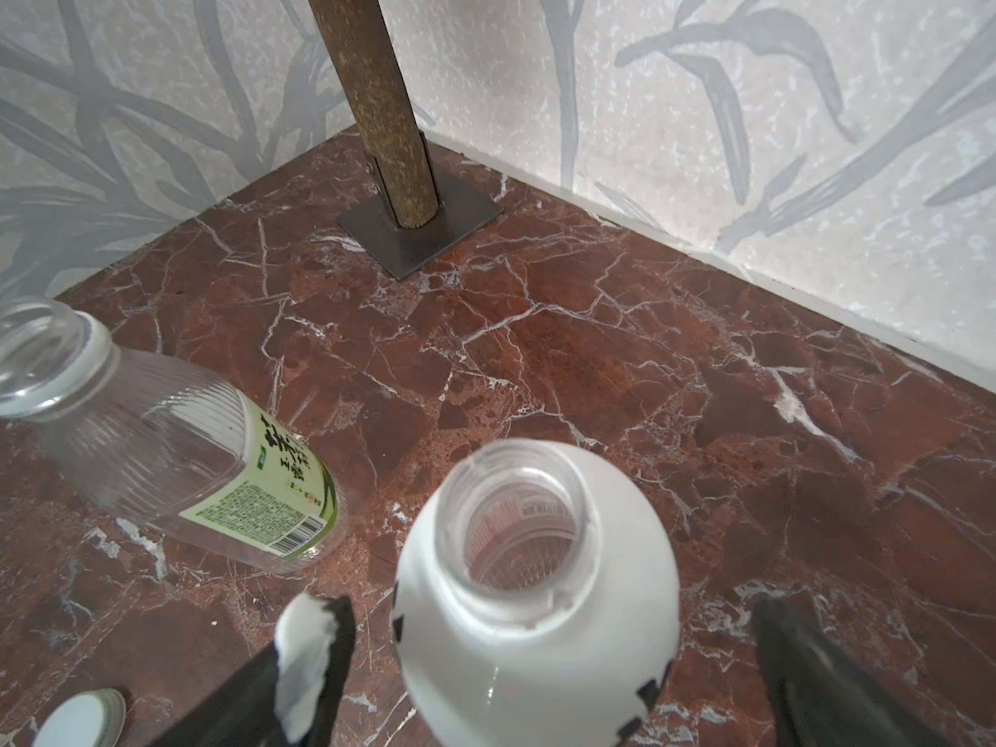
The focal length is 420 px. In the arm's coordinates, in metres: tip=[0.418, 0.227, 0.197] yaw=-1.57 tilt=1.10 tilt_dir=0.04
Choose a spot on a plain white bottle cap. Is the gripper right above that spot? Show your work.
Plain white bottle cap: at (94, 709)
Where the gripper would land: (572, 671)
Error right in the image ≈ -0.277 m
Error up in the image ≈ -0.019 m
Image right, in the arm's axes = (cos(yaw), sin(yaw)) = (cos(-1.57), sin(-1.57)) = (0.001, -1.000)
Image up, in the arm's axes = (-sin(yaw), cos(yaw)) = (1.000, 0.001)
Move = error right * image right + error up * image up = -0.277 * (0.001, -1.000) + (-0.019) * (1.000, 0.001) = (-0.019, 0.277) m
Goal = tip + move = (0.418, 0.227) + (-0.019, 0.277) = (0.399, 0.504) m
Length of the move = sqrt((-0.019)^2 + 0.277^2) = 0.278 m
Lined up (within 0.02 m)? 0.278 >= 0.02, so no
